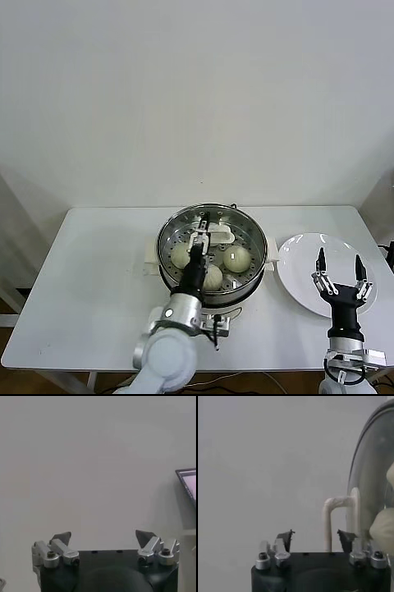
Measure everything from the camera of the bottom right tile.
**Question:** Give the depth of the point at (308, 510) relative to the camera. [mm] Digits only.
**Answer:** 561

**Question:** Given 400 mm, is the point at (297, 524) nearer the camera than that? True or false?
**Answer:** False.

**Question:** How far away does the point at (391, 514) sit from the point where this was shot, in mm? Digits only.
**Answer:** 250

